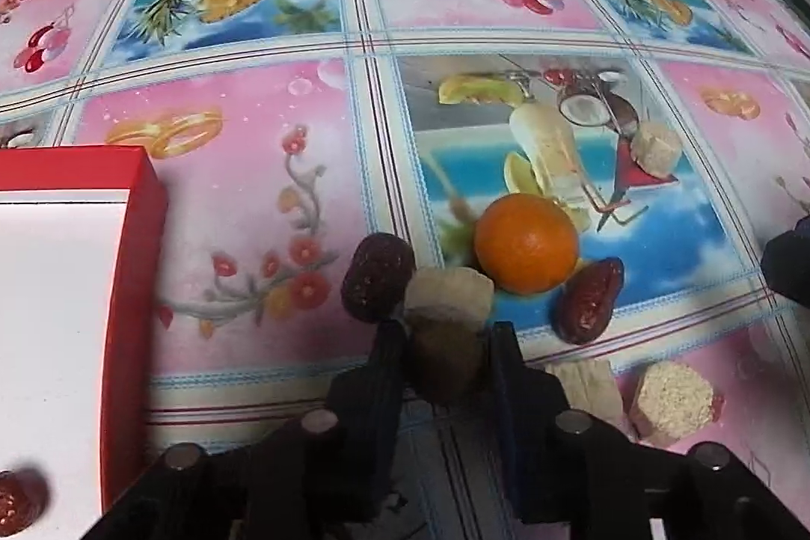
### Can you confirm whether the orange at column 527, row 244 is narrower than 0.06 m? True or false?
true

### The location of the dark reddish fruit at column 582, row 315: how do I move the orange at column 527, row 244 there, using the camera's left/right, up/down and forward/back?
0.017 m right / 0.021 m down / 0.003 m forward

